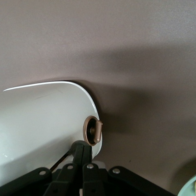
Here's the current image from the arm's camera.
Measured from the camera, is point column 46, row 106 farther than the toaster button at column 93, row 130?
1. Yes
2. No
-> 2.
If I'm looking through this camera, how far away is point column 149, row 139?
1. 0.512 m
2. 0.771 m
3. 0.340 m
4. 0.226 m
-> 4.
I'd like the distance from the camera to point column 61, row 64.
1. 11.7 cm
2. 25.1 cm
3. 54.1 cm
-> 2.
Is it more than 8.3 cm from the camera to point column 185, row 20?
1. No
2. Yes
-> 2.
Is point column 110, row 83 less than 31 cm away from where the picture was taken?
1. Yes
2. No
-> 1.
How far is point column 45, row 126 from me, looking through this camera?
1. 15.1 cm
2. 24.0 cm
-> 1.
